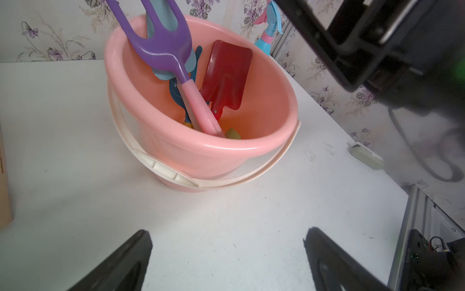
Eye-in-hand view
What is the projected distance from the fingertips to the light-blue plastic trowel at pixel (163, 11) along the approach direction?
0.159 m
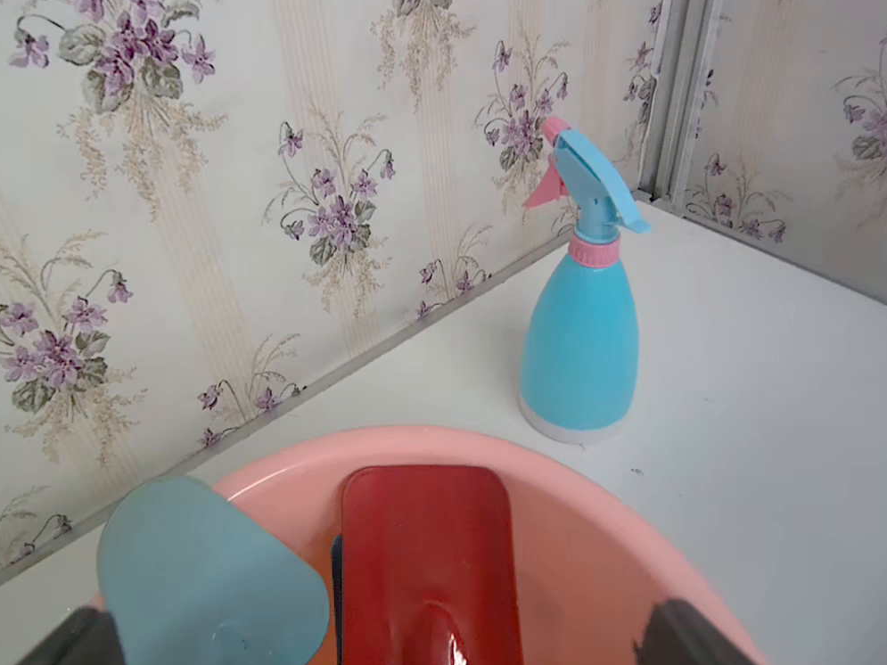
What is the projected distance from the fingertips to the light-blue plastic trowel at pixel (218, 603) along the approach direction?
0.079 m
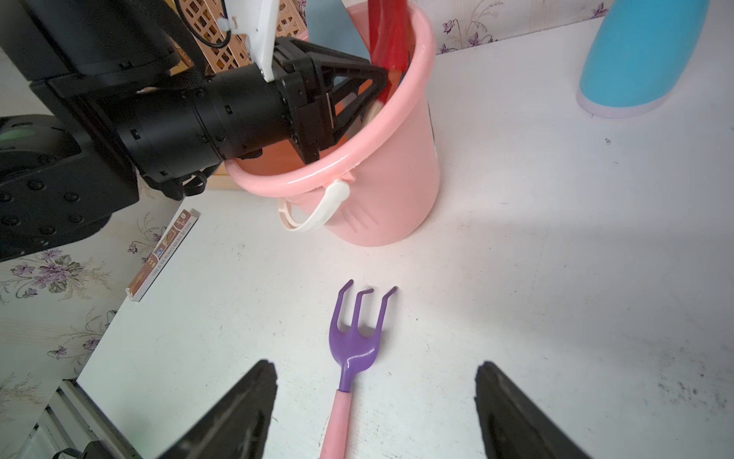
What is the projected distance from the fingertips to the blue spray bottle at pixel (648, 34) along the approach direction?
0.232 m
